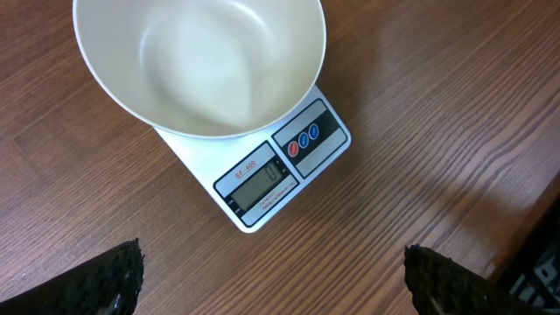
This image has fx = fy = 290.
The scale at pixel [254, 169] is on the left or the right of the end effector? left
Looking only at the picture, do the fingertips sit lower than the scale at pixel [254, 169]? yes
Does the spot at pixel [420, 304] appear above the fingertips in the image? no
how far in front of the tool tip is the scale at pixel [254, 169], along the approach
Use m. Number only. 0.168
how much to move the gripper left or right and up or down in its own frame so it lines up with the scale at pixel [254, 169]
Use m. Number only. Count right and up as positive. (-0.025, -0.056)
